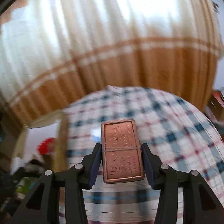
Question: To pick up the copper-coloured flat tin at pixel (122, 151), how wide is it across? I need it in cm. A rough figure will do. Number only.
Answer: 4

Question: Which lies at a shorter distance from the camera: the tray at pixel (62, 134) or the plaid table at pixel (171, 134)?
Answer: plaid table

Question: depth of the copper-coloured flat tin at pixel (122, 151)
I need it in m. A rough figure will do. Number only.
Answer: 0.11

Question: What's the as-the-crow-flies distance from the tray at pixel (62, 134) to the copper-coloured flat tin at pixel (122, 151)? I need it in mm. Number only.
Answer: 212

